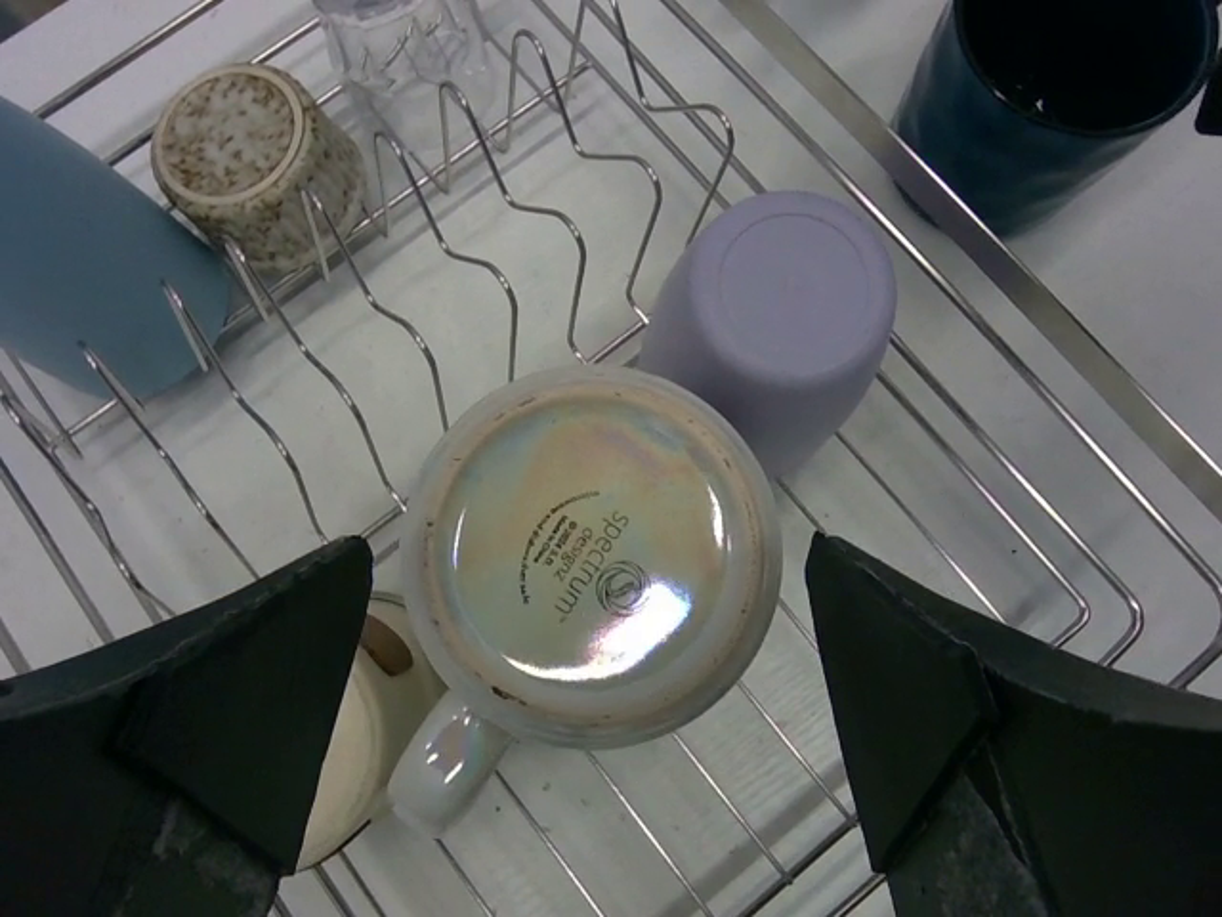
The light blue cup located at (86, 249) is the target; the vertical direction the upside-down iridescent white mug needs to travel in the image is up.
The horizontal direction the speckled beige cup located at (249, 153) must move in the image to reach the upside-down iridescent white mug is right.
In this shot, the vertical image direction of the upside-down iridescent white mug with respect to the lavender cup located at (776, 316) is down.
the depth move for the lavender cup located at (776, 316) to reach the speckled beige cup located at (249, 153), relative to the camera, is farther
